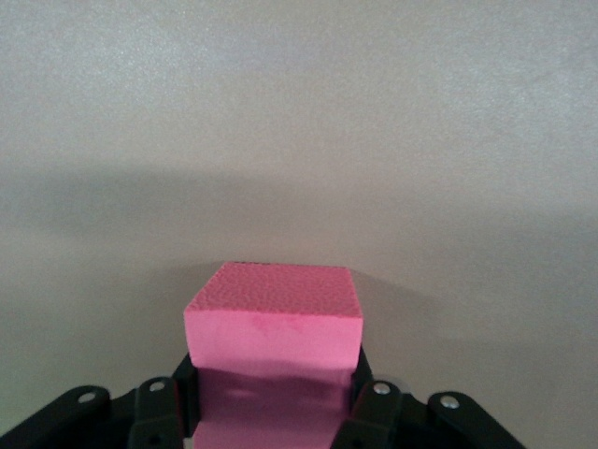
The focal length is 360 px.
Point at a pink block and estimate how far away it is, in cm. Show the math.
Position in the image: (273, 331)
Edges: (191, 355), (357, 355)
Size in the image = 357 - 191 = 166 px
Physical size ≈ 5.7 cm
Distance from the camera = focal length * physical size / size in the image = 360 * 5.7 / 166 = 12.4 cm
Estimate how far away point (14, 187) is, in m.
0.18
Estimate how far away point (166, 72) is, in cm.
16.0
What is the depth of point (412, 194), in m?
0.16
